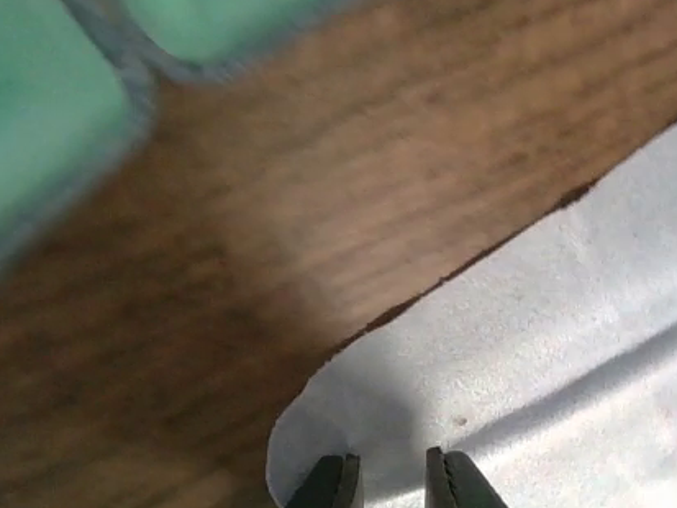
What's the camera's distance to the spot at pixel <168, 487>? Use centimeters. 8.9cm
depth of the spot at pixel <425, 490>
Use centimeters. 9.1cm
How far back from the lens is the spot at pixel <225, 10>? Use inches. 3.0in
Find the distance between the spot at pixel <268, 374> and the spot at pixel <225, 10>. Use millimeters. 47mm
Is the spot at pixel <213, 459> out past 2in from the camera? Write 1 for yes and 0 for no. 1
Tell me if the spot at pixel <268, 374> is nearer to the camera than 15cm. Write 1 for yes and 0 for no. 1
